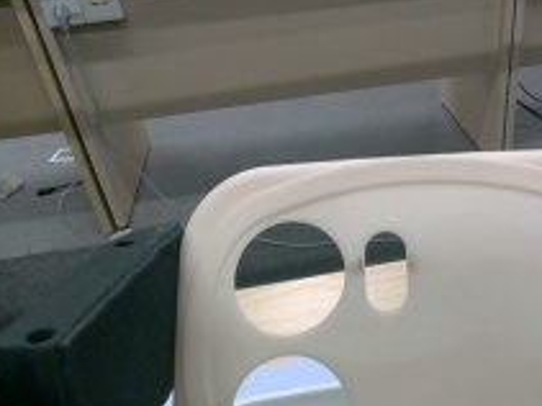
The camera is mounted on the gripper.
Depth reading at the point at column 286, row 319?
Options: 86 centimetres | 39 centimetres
39 centimetres
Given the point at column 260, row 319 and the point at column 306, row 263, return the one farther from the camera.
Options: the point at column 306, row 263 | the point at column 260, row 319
the point at column 306, row 263
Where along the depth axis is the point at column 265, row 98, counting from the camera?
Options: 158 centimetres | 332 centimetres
158 centimetres
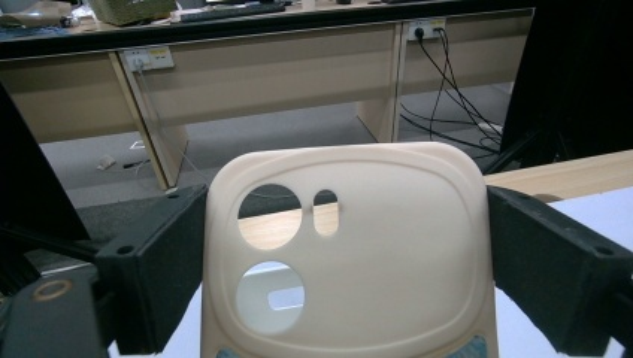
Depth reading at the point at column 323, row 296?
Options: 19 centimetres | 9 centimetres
9 centimetres
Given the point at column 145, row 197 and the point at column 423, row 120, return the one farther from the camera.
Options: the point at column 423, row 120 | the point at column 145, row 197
the point at column 423, row 120
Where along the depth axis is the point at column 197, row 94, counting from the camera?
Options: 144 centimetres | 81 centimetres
144 centimetres
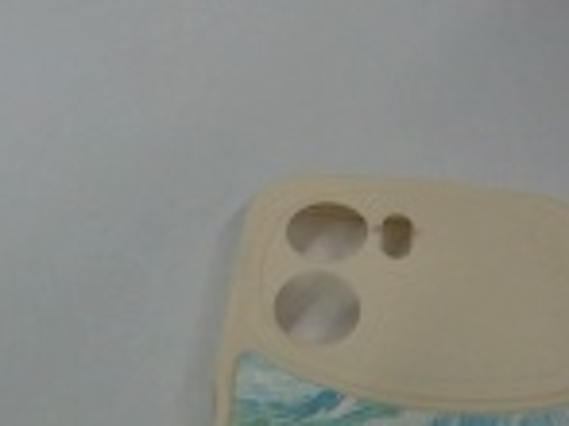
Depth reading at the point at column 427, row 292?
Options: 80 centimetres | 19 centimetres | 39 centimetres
19 centimetres
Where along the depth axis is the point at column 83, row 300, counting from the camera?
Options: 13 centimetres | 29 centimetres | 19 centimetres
19 centimetres
